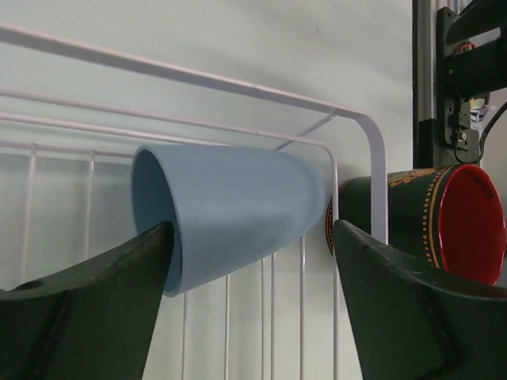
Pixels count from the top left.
Q: In a horizontally flipped copy of this photo, which side of the mug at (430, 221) would the light-blue cup be on: left or right?
1. right
2. left
A: 1
Q: To stop the mug from being pushed sideways into the light-blue cup, which side of the mug should a stopper go on, right or left, as the camera sees it?
1. right
2. left
A: 2
